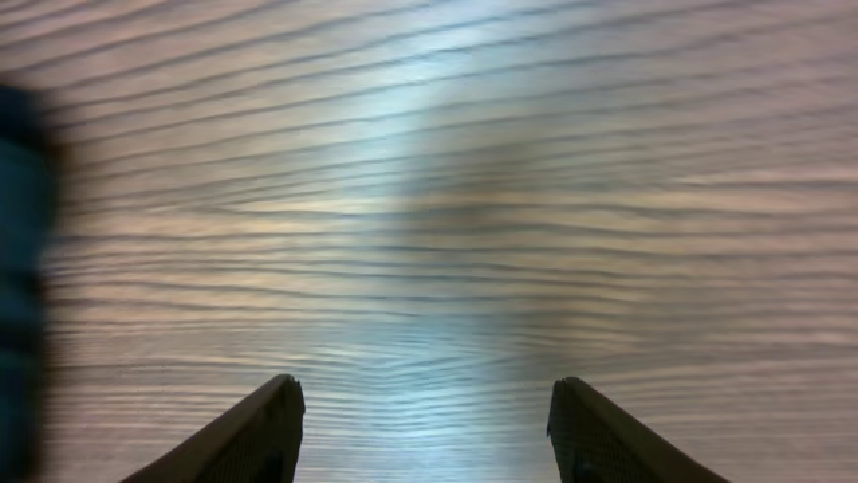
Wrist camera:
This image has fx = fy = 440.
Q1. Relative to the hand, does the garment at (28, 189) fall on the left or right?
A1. left

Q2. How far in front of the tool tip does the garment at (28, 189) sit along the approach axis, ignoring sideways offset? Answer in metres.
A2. 0.102 metres

